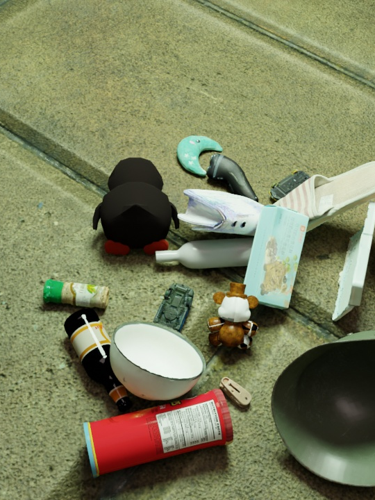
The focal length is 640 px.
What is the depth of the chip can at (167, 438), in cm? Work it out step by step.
Edge pixels: (86, 450), (230, 414)
Physical span parallel to the image plane ≈ 22.4 cm
Span in pixels = √((230 - 86)² + (450 - 414)²) = 148 px
Distance = focal length · physical span / span in pixels = 640 · 22.4 / 148 = 96.9 cm
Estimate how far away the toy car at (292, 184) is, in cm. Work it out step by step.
Edge pixels: (270, 198), (307, 173)
Physical span parallel to the image plane ≈ 9.3 cm
Span in pixels = √((307 - 270)² + (198 - 173)²) = 45 px
Distance = focal length · physical span / span in pixels = 640 · 9.3 / 45 = 132.3 cm
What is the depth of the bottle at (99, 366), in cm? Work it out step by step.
Edge pixels: (76, 311), (126, 411)
Physical span parallel to the image plane ≈ 18.3 cm
Span in pixels = √((126 - 76)² + (411 - 311)²) = 112 px
Distance = focal length · physical span / span in pixels = 640 · 18.3 / 112 = 104.6 cm
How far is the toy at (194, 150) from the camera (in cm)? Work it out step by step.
Edge pixels: (208, 137), (186, 170)
Physical span parallel to the image plane ≈ 8.5 cm
Span in pixels = √((208 - 186)² + (170 - 137)²) = 40 px
Distance = focal length · physical span / span in pixels = 640 · 8.5 / 40 = 136.0 cm
